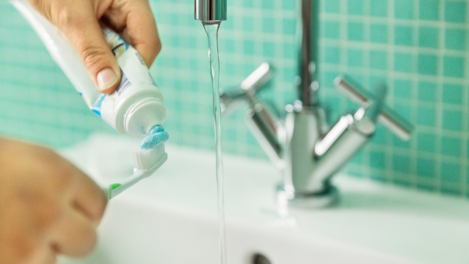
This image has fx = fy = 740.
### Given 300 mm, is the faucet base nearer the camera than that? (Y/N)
N

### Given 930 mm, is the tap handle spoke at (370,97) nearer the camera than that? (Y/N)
Y

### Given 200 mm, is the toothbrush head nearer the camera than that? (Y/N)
N

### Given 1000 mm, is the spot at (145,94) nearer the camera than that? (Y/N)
Y

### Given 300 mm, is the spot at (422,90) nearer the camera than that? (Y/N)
N

